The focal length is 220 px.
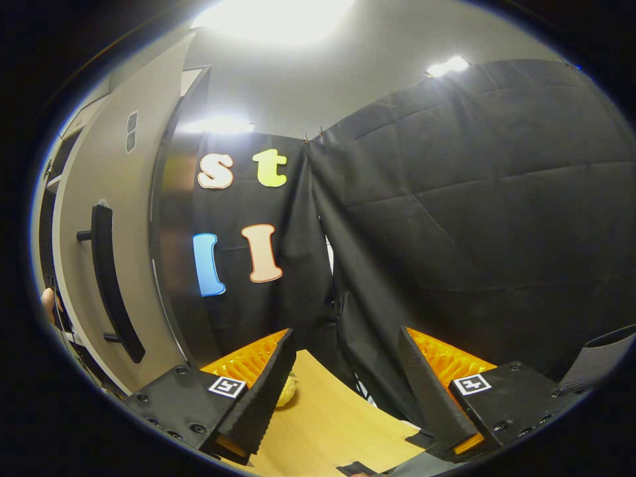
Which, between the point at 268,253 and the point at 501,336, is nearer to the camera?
the point at 501,336

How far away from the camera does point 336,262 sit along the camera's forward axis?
1024mm

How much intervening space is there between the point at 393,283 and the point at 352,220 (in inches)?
13.51

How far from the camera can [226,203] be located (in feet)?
3.112

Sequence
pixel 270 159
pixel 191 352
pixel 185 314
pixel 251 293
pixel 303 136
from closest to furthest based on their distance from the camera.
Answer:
pixel 191 352 → pixel 185 314 → pixel 251 293 → pixel 270 159 → pixel 303 136

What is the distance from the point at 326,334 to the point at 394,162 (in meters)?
0.974

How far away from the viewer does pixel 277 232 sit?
108.0 centimetres

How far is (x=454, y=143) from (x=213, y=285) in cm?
105.3

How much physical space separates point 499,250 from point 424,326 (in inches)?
15.78

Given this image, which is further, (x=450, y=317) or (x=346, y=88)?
(x=346, y=88)

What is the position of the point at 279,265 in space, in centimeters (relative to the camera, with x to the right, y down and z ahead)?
(-19.6, 15.7, 105.8)

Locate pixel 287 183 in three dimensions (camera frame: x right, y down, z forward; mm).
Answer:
(-176, -354, 1156)

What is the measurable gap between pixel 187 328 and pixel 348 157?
3.065 feet

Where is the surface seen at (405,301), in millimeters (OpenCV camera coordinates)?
(311, 257, 682)

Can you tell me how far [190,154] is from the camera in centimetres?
46.7

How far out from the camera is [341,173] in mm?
947

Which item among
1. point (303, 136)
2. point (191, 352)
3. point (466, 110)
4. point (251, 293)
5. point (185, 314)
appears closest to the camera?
point (191, 352)

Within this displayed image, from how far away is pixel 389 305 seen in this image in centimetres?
73.0

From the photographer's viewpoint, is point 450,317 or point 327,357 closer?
point 450,317

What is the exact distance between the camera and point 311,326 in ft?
3.313

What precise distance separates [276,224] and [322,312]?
0.563 m

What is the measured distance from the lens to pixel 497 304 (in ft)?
1.324

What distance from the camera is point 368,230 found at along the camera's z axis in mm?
802
